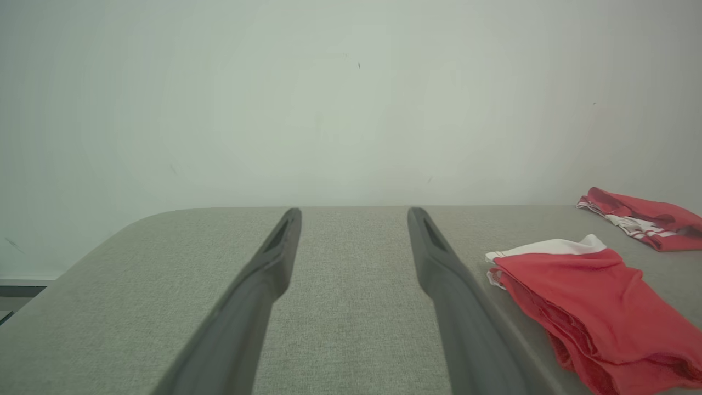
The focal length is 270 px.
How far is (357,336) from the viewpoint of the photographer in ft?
0.771

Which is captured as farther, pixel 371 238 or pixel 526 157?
pixel 526 157

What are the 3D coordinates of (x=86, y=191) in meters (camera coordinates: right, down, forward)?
(-0.620, -0.042, 0.590)

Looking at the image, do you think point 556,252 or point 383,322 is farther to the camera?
point 556,252

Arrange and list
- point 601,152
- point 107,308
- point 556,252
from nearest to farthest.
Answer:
1. point 107,308
2. point 556,252
3. point 601,152

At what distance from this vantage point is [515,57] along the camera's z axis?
561 millimetres

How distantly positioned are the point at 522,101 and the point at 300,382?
706 mm

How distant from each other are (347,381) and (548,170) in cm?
73.5

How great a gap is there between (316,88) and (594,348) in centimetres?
57.6

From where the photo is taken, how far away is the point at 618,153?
665 millimetres

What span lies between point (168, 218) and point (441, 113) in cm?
58.5

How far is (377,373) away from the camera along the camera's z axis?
0.208 metres

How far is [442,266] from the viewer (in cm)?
8.1

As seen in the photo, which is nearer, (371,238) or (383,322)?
(383,322)

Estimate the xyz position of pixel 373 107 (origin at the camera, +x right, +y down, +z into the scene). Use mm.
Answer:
(50, -225, 582)

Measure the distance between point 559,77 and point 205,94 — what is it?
2.569 ft

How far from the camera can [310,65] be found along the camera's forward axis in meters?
0.539

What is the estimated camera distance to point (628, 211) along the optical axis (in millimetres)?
457

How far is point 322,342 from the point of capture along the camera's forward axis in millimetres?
230

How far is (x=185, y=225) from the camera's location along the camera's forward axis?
40.6cm

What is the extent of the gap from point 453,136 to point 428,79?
0.470ft

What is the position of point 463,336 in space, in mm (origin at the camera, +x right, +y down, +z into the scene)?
(28, 32, 65)

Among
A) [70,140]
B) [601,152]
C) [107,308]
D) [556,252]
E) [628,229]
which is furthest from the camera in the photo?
[601,152]
